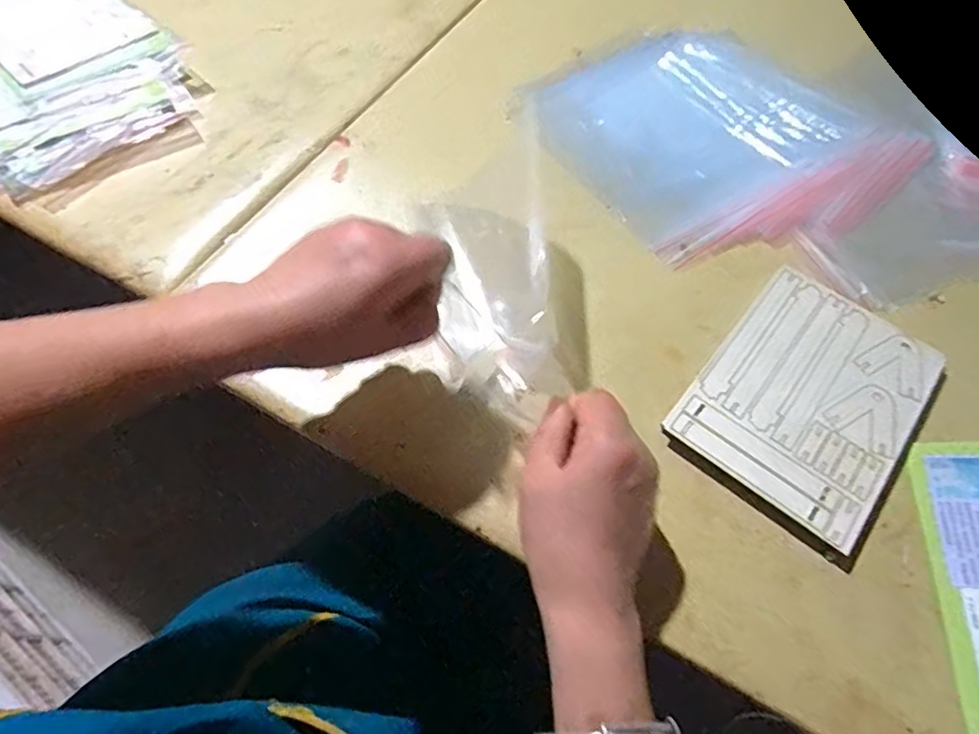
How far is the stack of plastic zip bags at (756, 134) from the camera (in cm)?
54.5
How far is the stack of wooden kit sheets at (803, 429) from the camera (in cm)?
41.6
